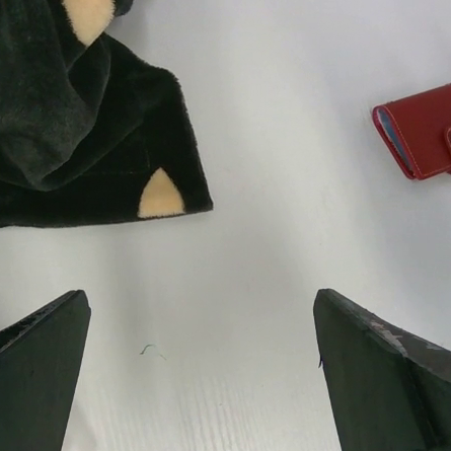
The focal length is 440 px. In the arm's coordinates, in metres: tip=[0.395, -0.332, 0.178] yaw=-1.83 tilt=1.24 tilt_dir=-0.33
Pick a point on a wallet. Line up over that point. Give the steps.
Wallet: at (428, 122)
Spot straight below the gripper: (155, 352)
Gap right in the image ≈ 0.229 m
Gap up in the image ≈ 0.198 m
Image right, in the arm's axes = (cos(yaw), sin(yaw)) = (cos(-1.83), sin(-1.83)) = (-0.256, -0.967)
Image up, in the arm's axes = (-sin(yaw), cos(yaw)) = (0.967, -0.256)
Move = gap right * image right + gap up * image up = 0.229 * (-0.256, -0.967) + 0.198 * (0.967, -0.256) = (0.133, -0.272) m
Goal = tip + move = (0.395, -0.332) + (0.133, -0.272) = (0.528, -0.604) m
Length of the move = sqrt(0.133^2 + (-0.272)^2) = 0.303 m
Lined up already (within 0.02 m)? 0.303 >= 0.02, so no
